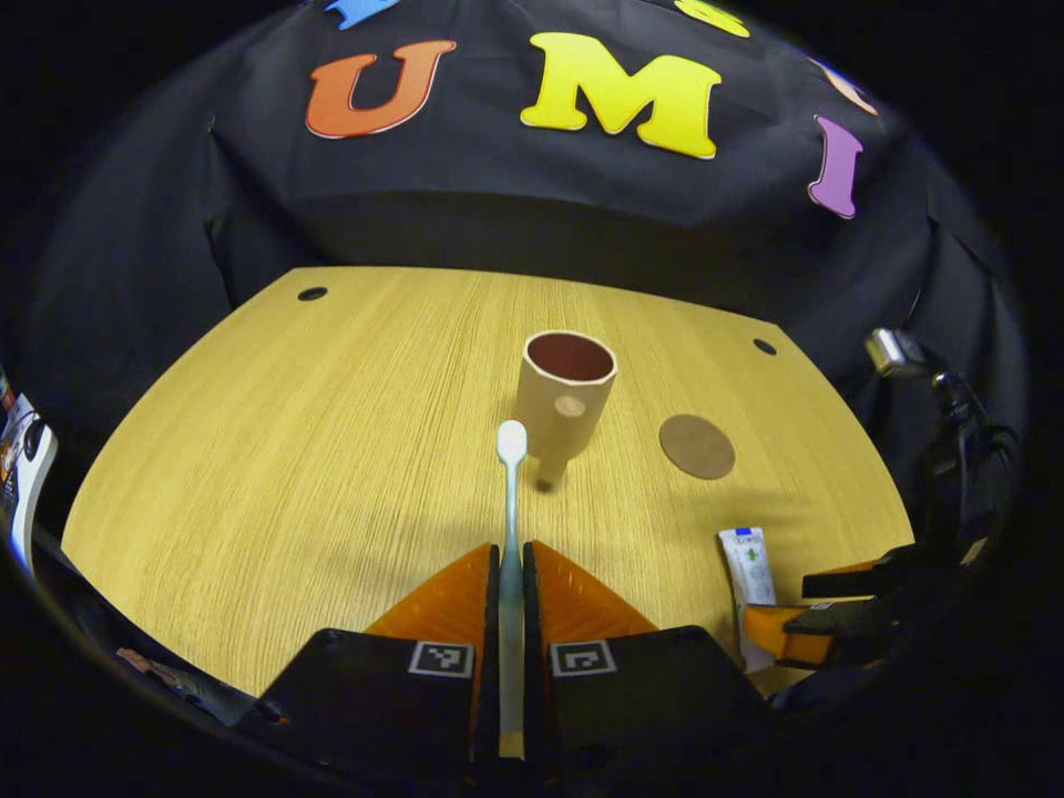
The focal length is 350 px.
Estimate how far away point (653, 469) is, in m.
0.297
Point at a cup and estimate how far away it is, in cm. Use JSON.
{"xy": [569, 361], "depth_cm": 29.0}
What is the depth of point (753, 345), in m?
0.523
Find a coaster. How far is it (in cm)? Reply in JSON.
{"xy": [697, 447], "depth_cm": 31.8}
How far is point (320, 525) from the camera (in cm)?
22.1
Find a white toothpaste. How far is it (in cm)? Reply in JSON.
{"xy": [742, 541], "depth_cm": 23.1}
